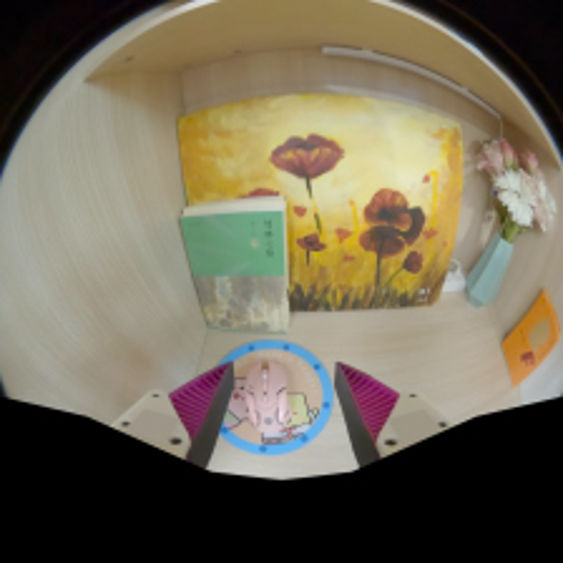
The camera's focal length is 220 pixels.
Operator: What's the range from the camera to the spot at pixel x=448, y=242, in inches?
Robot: 12.8 in
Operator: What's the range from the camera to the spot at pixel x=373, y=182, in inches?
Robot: 11.6 in
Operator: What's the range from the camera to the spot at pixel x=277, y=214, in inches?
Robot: 11.8 in
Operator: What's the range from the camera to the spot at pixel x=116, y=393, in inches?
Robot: 6.5 in
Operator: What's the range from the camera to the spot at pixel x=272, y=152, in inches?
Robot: 11.4 in
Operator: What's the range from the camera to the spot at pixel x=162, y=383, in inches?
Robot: 10.2 in
